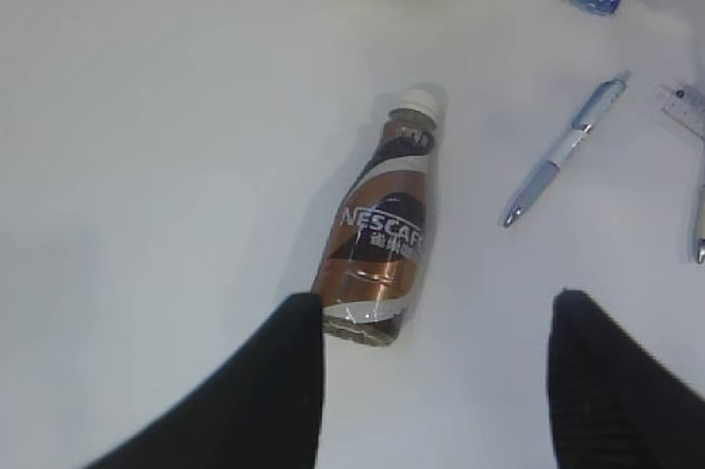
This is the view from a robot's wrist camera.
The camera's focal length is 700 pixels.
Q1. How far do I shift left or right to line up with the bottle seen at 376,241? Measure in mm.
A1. left: 32

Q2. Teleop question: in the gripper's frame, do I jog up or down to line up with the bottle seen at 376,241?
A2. down

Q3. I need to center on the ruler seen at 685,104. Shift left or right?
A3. right

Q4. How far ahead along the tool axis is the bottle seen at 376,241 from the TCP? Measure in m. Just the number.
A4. 0.259

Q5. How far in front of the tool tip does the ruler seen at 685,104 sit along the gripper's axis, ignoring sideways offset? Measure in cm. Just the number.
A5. 38.4

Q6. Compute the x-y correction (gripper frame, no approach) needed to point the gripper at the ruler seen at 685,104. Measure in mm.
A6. right: 183, down: 71

